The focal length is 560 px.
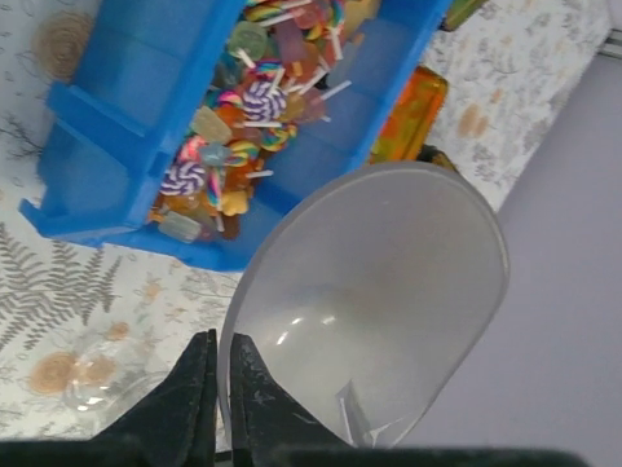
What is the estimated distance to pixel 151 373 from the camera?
481 mm

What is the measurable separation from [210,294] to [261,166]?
0.16 meters

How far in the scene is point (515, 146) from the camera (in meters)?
0.83

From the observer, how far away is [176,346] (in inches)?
19.19

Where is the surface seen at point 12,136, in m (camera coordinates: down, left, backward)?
(-0.055, 0.169, -0.297)

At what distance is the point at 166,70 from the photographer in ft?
0.81

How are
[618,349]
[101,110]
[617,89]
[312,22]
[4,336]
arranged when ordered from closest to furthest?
[101,110] < [312,22] < [4,336] < [618,349] < [617,89]

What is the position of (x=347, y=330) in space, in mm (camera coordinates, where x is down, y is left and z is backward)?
(30, -10, -172)

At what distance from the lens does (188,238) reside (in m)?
0.36

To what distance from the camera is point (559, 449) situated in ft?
2.68

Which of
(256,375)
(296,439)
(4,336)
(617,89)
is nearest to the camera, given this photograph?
(296,439)

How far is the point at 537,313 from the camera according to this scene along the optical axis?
0.87m

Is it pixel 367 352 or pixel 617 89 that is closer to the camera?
pixel 367 352

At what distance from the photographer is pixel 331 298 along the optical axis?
6.54 inches

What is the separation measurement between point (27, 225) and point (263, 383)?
28.6 centimetres

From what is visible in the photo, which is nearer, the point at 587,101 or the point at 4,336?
the point at 4,336

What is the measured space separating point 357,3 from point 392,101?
0.198ft

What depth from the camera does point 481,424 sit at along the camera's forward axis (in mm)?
876

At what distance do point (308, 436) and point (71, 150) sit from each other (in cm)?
25.5

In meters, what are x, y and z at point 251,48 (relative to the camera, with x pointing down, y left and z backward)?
(-0.105, 0.035, -0.323)

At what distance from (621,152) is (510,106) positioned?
219 millimetres

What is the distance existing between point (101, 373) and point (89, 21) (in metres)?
0.27
